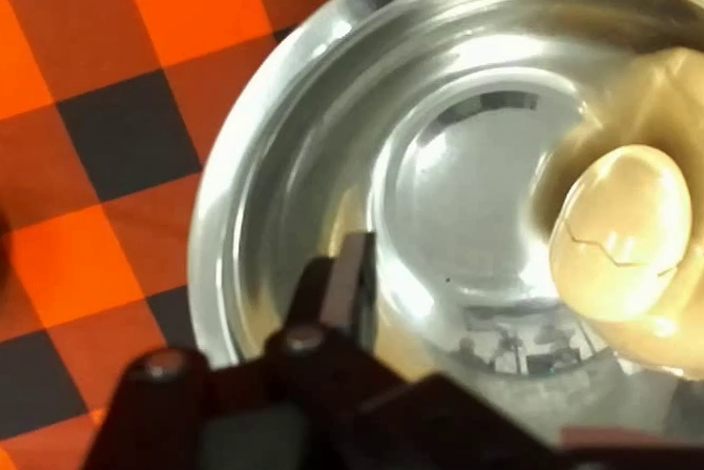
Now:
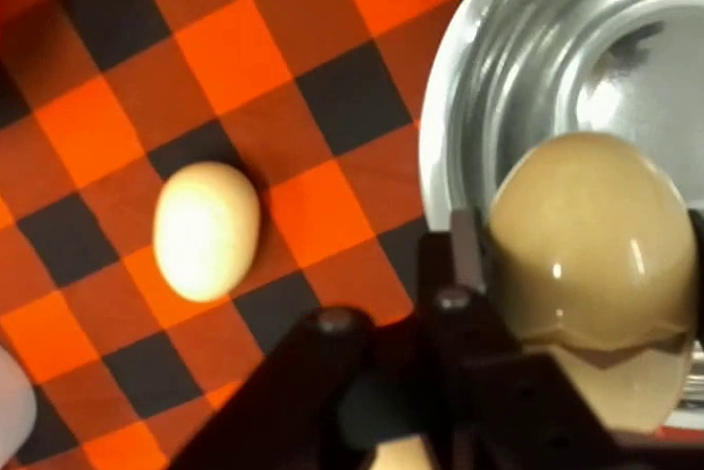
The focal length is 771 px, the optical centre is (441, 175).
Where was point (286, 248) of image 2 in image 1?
[27, 304]
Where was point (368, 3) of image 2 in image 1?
[160, 25]
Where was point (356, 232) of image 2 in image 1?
[120, 292]
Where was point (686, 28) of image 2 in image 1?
[523, 107]
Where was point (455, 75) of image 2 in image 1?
[248, 148]
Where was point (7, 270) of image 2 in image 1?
out of view
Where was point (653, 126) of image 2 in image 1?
[480, 208]
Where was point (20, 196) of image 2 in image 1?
out of view
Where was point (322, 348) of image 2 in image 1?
on the gripper
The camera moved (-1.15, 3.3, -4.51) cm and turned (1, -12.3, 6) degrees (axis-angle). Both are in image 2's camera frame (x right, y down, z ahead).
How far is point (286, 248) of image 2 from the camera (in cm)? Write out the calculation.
In image 1: (27, 304)
Lens distortion: small
Corrected for the turn = (27, 304) rotated by (-1, 12.3, -6) degrees = (234, 338)
Shift in y = 338 − 248 = 90 px
Pixels from centre = 338 − 175 = 163 px
Depth = (focal length × move down − pixels from centre × move ahead) ÷ shift = (771 × 3.3 − 163 × (-4.51)) ÷ 90 = (2544.3 − (-735.13)) ÷ 90 = 3279.43 ÷ 90 = 36.4 cm
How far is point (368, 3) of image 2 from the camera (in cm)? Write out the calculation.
In image 1: (160, 25)
Lens distortion: small
Corrected for the turn = (160, 25) rotated by (-1, 12.3, -6) degrees = (324, 67)
Shift in y = 67 − 3 = 64 px
Pixels from centre = 67 − 175 = -108 px
Depth = (focal length × move down − pixels from centre × move ahead) ÷ shift = (771 × 3.3 − (-108) × (-4.51)) ÷ 64 = (2544.3 − 487.08) ÷ 64 = 2057.22 ÷ 64 = 32.1 cm
